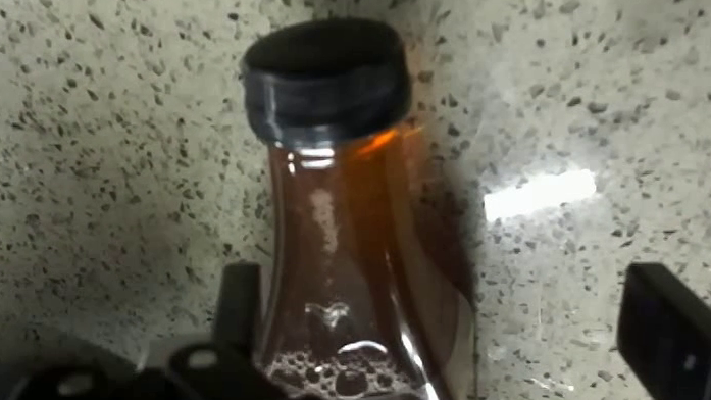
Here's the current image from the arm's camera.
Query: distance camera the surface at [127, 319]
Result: 29.2 centimeters
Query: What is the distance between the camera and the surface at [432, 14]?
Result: 20.4 centimeters
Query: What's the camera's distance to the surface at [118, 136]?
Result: 24.6 centimeters
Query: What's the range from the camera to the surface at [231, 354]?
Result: 12.1 centimeters
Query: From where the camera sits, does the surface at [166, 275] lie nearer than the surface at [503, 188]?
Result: no
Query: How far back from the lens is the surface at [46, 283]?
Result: 29.1 centimeters
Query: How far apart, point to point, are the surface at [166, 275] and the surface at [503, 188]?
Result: 12.8 centimeters
